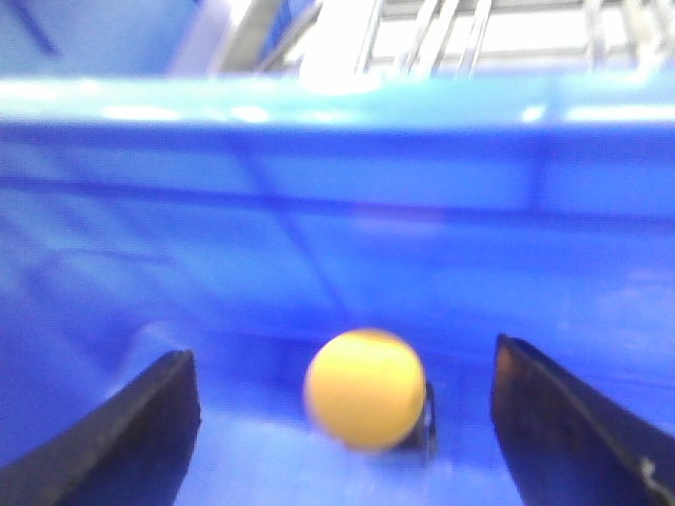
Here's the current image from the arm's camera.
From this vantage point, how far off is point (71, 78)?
0.286 m
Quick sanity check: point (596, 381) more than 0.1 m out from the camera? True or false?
True
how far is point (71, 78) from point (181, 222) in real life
0.184 m
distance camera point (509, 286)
0.147 m
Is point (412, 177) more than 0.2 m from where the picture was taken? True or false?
False
